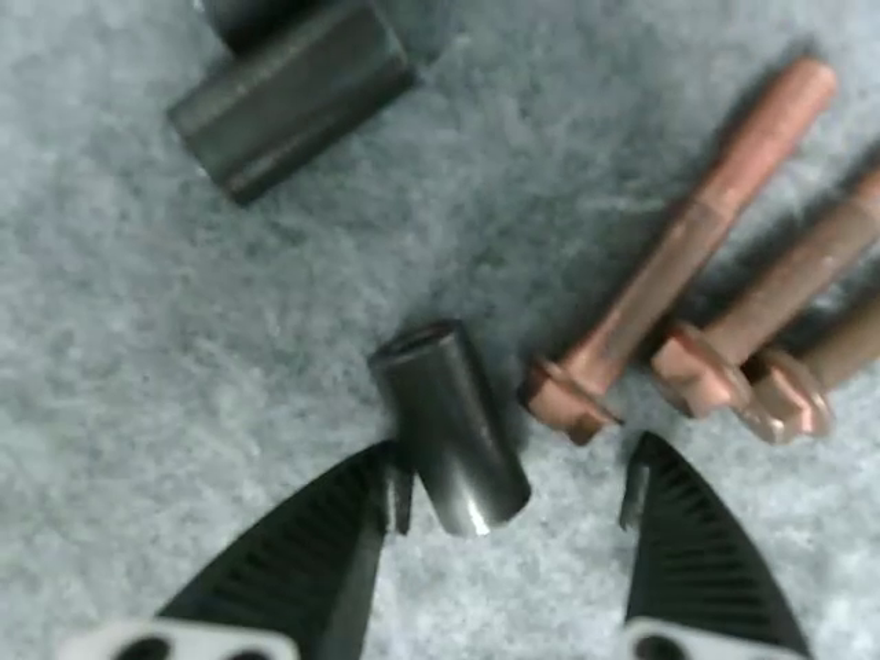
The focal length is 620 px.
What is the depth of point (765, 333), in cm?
10.8
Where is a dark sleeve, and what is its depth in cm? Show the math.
Pixel: (451, 442)
Edge pixels: (411, 331), (489, 533)
Span in pixels = √((489 - 411)² + (533 - 331)²) = 217 px
Actual span ≈ 3.7 cm
Depth = focal length · actual span / span in pixels = 620 · 3.7 / 217 = 10.6 cm
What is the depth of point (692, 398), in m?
0.105
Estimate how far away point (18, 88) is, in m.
0.094
